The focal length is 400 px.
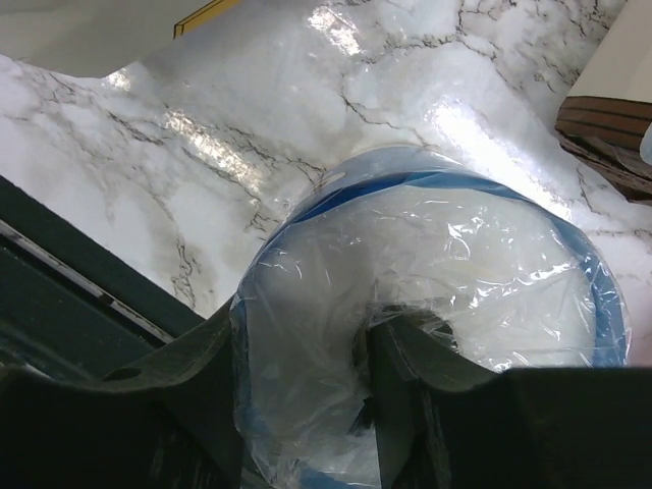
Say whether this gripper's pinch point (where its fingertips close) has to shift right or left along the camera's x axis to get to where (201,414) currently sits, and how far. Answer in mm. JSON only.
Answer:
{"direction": "left", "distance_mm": 20}

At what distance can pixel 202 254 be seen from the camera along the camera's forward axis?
226mm

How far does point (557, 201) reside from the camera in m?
0.208

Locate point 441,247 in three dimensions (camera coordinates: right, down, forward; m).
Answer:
(0.031, 0.000, 0.111)

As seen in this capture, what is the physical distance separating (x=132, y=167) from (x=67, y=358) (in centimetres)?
13.5

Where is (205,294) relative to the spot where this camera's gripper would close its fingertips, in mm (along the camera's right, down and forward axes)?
(-66, 9, 85)

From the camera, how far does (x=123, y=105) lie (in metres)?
0.201

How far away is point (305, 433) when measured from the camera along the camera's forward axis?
11.7cm

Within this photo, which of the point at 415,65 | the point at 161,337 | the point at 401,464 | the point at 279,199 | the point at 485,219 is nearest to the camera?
the point at 401,464

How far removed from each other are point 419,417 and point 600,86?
14.1cm

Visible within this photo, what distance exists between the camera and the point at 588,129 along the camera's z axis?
143mm

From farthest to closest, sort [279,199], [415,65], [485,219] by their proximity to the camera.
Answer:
[279,199]
[415,65]
[485,219]

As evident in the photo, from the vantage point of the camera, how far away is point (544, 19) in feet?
0.595

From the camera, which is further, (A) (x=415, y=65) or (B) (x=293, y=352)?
(A) (x=415, y=65)

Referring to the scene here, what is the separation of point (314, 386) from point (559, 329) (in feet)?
0.235

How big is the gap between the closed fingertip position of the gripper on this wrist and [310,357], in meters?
0.036

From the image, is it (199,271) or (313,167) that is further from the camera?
(199,271)

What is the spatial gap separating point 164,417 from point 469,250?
85mm

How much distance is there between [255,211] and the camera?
216mm

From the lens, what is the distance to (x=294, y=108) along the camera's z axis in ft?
0.651

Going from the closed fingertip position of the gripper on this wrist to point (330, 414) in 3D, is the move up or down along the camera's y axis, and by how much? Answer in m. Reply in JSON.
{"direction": "down", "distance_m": 0.029}

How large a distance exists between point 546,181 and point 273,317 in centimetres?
16.6

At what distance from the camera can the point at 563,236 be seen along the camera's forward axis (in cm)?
11.1

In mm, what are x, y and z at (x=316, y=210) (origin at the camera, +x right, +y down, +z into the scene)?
(-3, -10, 112)

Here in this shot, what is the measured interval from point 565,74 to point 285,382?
0.620 ft

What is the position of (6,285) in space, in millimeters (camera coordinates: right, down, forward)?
(-194, 24, 238)
